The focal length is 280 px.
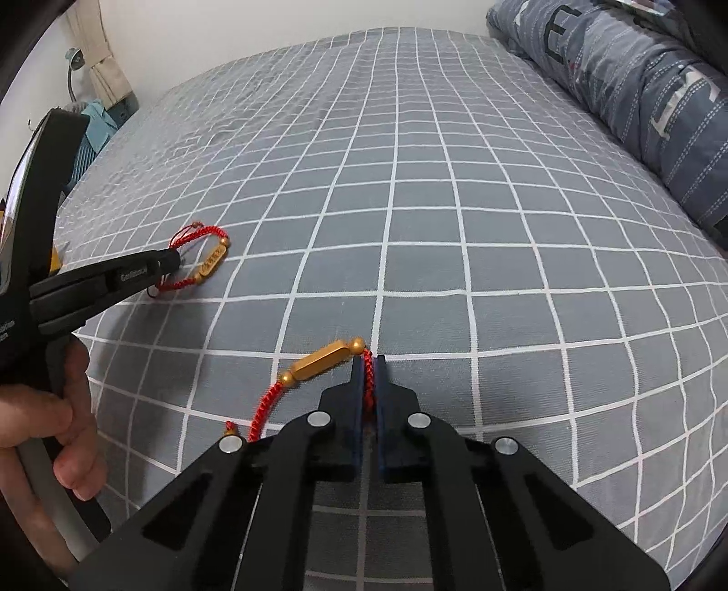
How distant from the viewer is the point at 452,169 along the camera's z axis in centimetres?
22.2

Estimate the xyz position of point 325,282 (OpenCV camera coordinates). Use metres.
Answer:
(-0.027, -0.008, 0.162)

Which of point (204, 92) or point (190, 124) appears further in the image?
point (204, 92)

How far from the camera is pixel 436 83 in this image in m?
0.389

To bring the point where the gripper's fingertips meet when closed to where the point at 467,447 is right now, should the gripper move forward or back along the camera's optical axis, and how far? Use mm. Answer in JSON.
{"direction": "back", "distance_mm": 59}

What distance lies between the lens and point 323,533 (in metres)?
0.088

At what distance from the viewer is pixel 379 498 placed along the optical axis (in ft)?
0.315

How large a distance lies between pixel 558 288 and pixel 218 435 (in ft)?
0.671

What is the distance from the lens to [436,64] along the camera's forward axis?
447 millimetres

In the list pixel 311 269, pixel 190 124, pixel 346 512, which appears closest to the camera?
pixel 346 512

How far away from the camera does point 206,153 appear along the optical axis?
32.7cm

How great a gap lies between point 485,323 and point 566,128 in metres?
0.385

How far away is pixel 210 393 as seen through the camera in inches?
5.01

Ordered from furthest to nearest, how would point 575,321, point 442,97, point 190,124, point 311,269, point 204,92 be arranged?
point 204,92, point 190,124, point 442,97, point 311,269, point 575,321

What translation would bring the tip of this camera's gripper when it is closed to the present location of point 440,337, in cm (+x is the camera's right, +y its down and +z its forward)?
(3.3, -1.6, 0.6)

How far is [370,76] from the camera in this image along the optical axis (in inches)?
17.11

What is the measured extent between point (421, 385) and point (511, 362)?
46 millimetres

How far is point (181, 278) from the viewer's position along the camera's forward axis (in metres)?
0.180

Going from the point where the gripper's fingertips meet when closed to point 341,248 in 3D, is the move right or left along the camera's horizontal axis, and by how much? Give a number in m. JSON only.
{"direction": "left", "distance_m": 0.020}

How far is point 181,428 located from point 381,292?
0.139 m

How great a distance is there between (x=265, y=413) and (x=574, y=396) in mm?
153

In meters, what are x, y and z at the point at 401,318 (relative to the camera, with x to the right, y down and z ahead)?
(0.015, 0.012, 0.144)

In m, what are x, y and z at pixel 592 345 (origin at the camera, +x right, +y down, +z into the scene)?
(0.122, 0.027, 0.118)

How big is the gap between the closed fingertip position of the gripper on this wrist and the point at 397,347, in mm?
17

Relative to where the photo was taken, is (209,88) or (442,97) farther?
(209,88)

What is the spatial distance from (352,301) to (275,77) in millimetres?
699

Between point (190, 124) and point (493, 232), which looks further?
point (190, 124)
